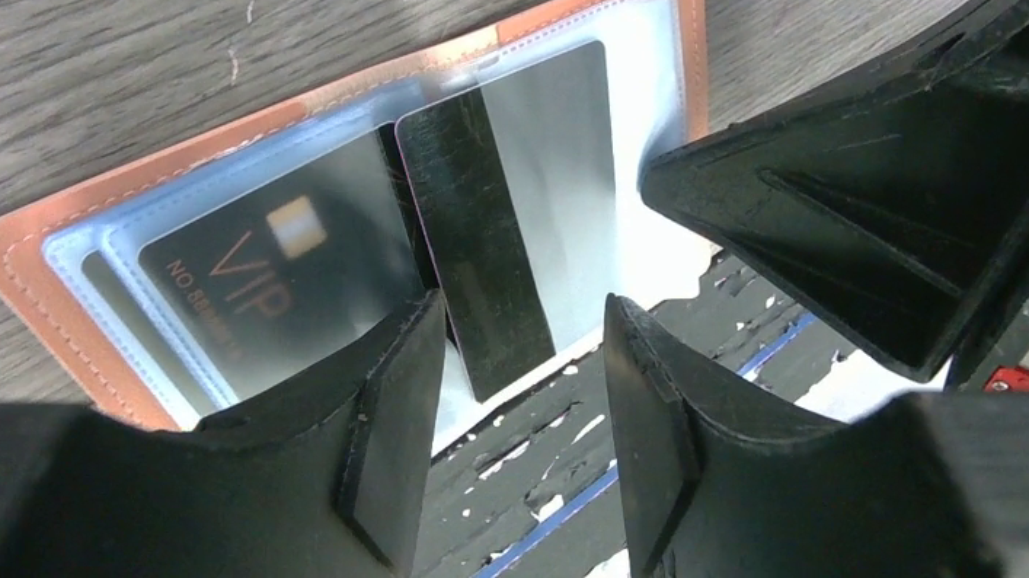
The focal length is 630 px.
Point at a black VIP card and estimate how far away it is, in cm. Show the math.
Location: (280, 275)
Edges: (188, 326), (402, 216)
Size in the image = sqrt((402 - 188)^2 + (326 - 216)^2) = 241 px
Actual size: about 4.9 cm
Depth = focal length * actual size / size in the image = 630 * 4.9 / 241 = 12.8 cm
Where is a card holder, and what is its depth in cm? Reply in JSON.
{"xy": [438, 173], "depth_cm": 14.2}
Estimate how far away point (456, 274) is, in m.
0.154
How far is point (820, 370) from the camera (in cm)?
28.6
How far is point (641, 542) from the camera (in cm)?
10.0
